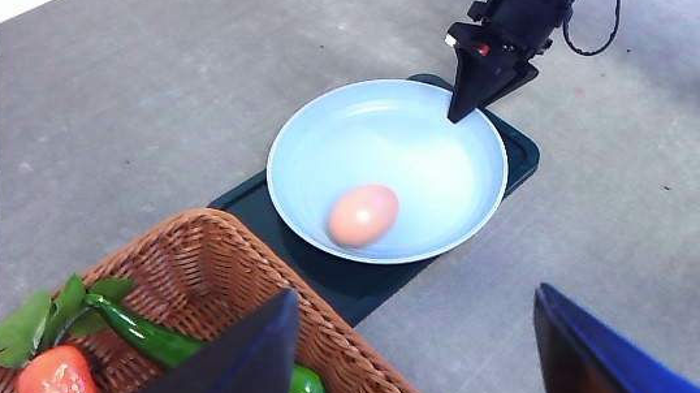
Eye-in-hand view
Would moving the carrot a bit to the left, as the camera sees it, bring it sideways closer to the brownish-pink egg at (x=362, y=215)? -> no
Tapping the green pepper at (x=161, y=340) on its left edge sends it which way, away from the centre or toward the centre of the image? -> toward the centre
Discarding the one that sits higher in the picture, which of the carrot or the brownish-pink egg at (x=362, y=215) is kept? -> the carrot
